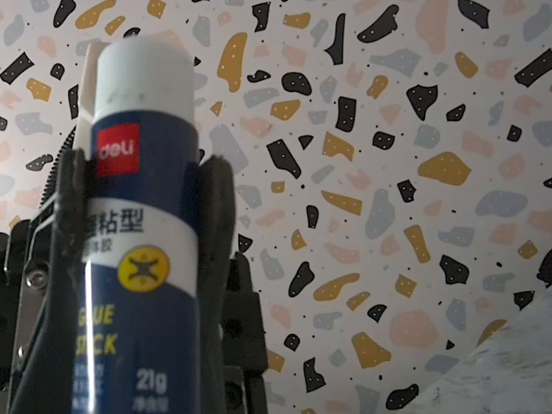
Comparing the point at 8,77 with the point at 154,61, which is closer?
the point at 154,61

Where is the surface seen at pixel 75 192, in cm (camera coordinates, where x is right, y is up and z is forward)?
(-3.9, 0.3, 9.0)

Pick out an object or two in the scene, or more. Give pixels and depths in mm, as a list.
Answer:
- uncapped blue-and-white glue stick (141, 261): 89 mm

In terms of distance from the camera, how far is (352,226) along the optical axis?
2.402 feet

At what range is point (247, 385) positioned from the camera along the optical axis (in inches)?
6.57

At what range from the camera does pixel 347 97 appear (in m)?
0.720

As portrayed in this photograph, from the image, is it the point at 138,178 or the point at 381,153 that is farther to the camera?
the point at 381,153

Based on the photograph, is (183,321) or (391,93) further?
(391,93)

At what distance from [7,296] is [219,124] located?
57.5 centimetres

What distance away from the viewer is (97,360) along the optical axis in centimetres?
8.5

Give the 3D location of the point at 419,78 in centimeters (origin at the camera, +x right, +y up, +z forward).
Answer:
(18.1, 16.1, 72.6)

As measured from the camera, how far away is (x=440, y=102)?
0.731m

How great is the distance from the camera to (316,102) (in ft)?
2.355

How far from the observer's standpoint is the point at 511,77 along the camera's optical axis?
73.5 centimetres

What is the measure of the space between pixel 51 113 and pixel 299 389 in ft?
1.717

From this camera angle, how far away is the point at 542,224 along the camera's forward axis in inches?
29.64

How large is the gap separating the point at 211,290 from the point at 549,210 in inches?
29.12

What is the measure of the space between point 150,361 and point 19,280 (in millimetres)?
92
